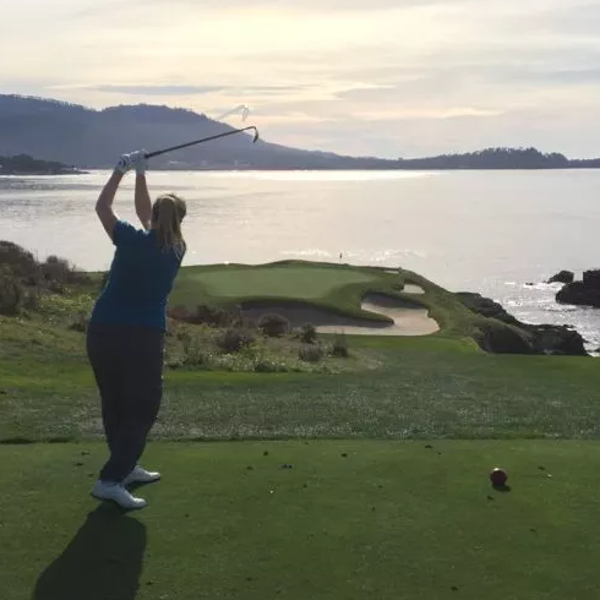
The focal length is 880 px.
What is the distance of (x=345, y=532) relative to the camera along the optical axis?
248 inches

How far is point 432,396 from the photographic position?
15.3 m

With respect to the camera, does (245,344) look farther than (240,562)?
Yes

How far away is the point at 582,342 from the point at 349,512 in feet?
135

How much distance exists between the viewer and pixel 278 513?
21.7ft

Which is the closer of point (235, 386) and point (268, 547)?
point (268, 547)

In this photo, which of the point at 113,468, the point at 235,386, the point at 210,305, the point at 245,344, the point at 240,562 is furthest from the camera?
the point at 210,305

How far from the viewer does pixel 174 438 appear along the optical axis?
9.87 metres

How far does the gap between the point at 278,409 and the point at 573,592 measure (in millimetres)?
7458

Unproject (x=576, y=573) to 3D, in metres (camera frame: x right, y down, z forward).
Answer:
(1.79, 1.78, 5.69)

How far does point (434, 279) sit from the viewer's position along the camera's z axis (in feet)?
255

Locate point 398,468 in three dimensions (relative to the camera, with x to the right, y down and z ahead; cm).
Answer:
(88, 151, 785)

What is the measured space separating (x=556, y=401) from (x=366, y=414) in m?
4.59

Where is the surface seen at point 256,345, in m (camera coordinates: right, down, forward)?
(-1.18, 1.24, 23.77)

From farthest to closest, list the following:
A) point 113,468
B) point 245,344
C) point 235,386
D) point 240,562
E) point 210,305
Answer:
point 210,305 → point 245,344 → point 235,386 → point 113,468 → point 240,562

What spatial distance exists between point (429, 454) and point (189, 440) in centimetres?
281

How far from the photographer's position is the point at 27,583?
536cm

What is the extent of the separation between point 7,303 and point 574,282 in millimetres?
55143

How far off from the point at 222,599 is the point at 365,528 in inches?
58.4

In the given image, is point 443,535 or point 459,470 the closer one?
point 443,535

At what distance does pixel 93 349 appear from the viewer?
656 centimetres

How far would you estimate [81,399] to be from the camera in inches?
505

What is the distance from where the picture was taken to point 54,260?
39719 mm
